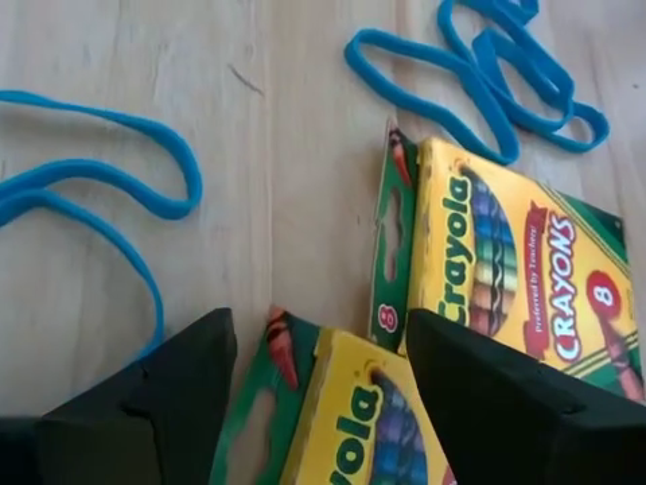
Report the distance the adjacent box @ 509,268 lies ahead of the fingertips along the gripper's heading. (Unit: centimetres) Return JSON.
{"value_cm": 3.0}
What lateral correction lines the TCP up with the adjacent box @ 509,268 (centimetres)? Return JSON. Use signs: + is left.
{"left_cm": -6.2}
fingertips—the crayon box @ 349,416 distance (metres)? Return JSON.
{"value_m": 0.023}
